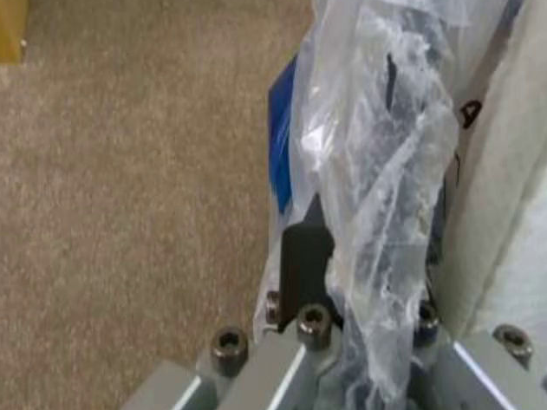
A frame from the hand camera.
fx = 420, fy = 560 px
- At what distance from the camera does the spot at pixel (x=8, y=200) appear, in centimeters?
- about 41.0 centimeters
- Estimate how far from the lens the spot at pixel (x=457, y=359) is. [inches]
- about 3.3 inches
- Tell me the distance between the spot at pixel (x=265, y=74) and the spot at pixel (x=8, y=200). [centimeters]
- about 29.1 centimeters
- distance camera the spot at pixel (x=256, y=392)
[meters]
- about 0.076 meters
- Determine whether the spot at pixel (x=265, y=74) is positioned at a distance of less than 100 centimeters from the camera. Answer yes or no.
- yes
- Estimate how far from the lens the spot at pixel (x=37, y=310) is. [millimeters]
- about 374 millimeters
